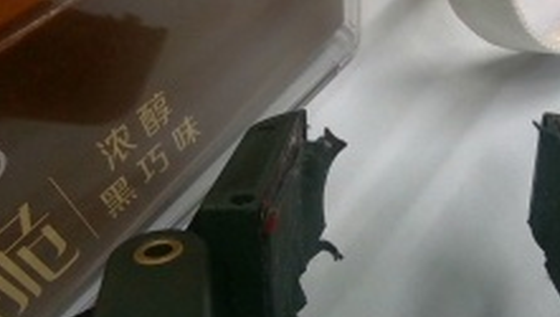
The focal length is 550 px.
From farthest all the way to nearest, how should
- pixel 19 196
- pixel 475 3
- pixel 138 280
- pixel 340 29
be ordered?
pixel 340 29 → pixel 475 3 → pixel 19 196 → pixel 138 280

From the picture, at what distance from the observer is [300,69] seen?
13.8 cm

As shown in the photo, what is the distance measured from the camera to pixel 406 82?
0.147m

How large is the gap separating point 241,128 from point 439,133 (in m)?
0.049

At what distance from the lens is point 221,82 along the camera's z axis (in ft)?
0.387

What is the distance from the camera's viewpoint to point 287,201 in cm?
8.1

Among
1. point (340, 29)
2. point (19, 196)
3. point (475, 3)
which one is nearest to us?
point (19, 196)

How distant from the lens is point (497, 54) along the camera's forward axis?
149mm

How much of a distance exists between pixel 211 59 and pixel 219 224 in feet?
0.163

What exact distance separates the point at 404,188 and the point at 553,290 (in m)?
0.040

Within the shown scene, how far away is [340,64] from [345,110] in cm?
1.5

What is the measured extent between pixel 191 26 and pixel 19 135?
0.112 ft

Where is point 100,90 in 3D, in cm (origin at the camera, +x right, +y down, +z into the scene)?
(-2.8, -1.1, 9.4)

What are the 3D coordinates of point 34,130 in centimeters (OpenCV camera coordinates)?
(-3.6, -0.4, 8.9)

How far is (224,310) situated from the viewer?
0.243 ft

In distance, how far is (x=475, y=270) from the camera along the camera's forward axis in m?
0.115

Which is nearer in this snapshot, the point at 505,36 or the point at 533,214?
the point at 533,214

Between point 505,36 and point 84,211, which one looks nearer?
point 84,211

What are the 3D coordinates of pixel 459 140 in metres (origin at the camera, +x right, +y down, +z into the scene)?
(0.046, -0.004, 0.134)

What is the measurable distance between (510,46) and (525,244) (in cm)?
4.9

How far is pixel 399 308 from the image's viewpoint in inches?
4.46

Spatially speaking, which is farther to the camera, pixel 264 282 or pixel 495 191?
pixel 495 191

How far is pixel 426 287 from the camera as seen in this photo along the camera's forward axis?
11.5 centimetres
